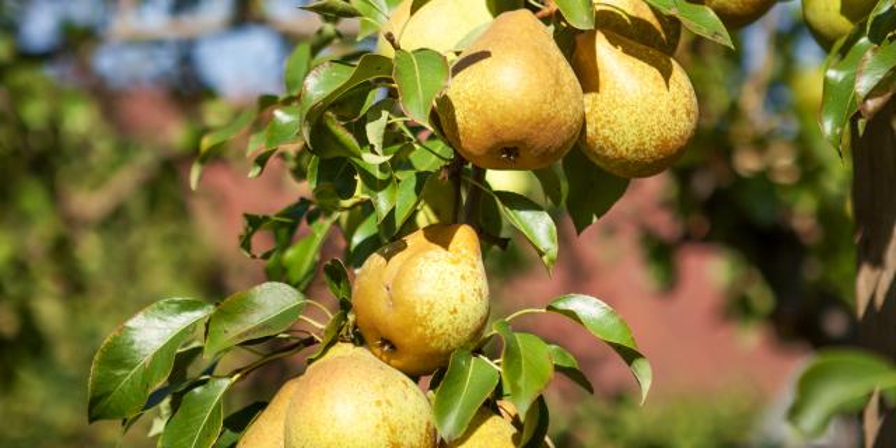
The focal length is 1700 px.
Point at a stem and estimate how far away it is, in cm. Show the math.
Position in the image: (270, 359)
Edge pixels: (227, 375), (314, 340)
Span in the image = √((314 − 227)² + (375 − 340)²) = 94 px
Real span ≈ 5.0 cm
Distance = focal length × real span ÷ span in the image = 1700 × 5.0 ÷ 94 = 90.4 cm
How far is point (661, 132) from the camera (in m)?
0.890
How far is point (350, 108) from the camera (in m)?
0.894
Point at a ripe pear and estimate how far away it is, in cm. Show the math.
Position in the image: (513, 97)
Edge pixels: (504, 168), (521, 10)
Span in the image = √((521 − 504)² + (168 − 10)²) = 159 px
Real span ≈ 7.9 cm
Distance = focal length × real span ÷ span in the image = 1700 × 7.9 ÷ 159 = 84.5 cm
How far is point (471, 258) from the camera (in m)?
0.859
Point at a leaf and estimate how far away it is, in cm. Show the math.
Position in the image: (140, 356)
Edge pixels: (88, 417), (191, 298)
Span in the image = √((191 − 88)² + (417 − 298)²) = 157 px
Real span ≈ 8.2 cm
Distance = focal length × real span ÷ span in the image = 1700 × 8.2 ÷ 157 = 88.8 cm
